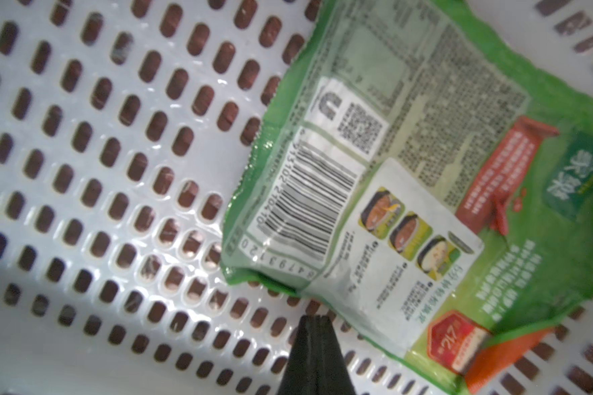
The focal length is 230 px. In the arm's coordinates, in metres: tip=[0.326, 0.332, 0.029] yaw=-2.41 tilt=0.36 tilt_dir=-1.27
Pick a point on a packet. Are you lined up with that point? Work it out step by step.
Packet: pixel (424, 206)
Where the gripper would land: (315, 316)
Offset right in the picture ≈ 0.039 m
Offset up in the picture ≈ 0.048 m
Picture right, in the arm's axes = (cos(yaw), sin(yaw)) = (cos(-2.41), sin(-2.41)) = (-0.744, -0.668)
Picture up, in the arm's axes = (-sin(yaw), cos(yaw)) = (0.668, -0.744)
Move = offset right · picture right + offset up · picture up = 0.039 · (-0.744, -0.668) + 0.048 · (0.668, -0.744) = (0.003, -0.062) m
Target = tip + move = (0.326, 0.332) + (0.003, -0.062) = (0.329, 0.270) m
Length of the move = √(0.003² + (-0.062)²) = 0.062 m
Lined up (within 0.02 m)? 0.062 ≥ 0.02, so no
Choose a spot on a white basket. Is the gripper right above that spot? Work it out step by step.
White basket: pixel (209, 351)
Where the gripper would land: (315, 316)
Offset right in the picture ≈ -0.047 m
Offset up in the picture ≈ -0.013 m
Picture right, in the arm's axes = (cos(yaw), sin(yaw)) = (cos(-2.41), sin(-2.41)) = (-0.744, -0.668)
Picture up, in the arm's axes = (-sin(yaw), cos(yaw)) = (0.668, -0.744)
Move = offset right · picture right + offset up · picture up = -0.047 · (-0.744, -0.668) + (-0.013) · (0.668, -0.744) = (0.026, 0.041) m
Target = tip + move = (0.326, 0.332) + (0.026, 0.041) = (0.352, 0.373) m
Length of the move = √(0.026² + 0.041²) = 0.049 m
Lined up (within 0.02 m)? 0.049 ≥ 0.02, so no
